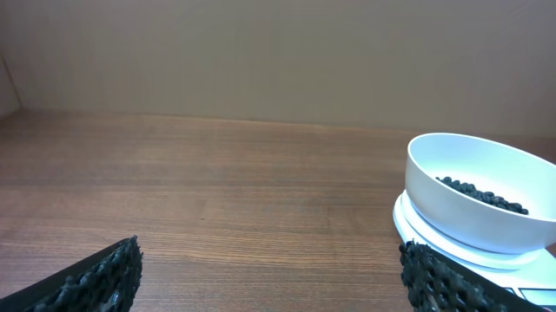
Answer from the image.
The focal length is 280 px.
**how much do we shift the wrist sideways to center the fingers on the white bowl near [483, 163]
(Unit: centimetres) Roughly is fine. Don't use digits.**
Twenty-six centimetres to the right

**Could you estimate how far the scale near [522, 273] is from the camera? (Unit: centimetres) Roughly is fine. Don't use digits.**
Twenty-seven centimetres

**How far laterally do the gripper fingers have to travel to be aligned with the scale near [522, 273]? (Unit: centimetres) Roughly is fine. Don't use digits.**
Twenty-four centimetres to the right

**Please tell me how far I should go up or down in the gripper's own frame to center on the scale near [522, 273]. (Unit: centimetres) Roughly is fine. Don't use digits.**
Fifteen centimetres down

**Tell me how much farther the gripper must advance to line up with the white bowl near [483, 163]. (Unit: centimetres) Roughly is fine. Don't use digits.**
Twenty-five centimetres

